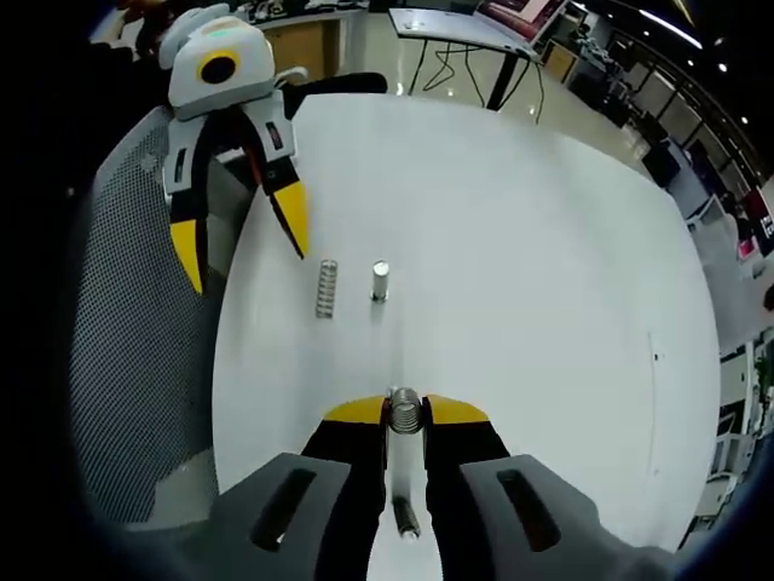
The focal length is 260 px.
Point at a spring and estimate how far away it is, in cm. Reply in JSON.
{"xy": [329, 266], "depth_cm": 23.8}
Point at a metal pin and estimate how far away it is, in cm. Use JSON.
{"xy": [380, 291], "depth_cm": 21.2}
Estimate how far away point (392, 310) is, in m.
0.231
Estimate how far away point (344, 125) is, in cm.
33.3
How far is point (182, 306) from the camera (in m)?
0.195
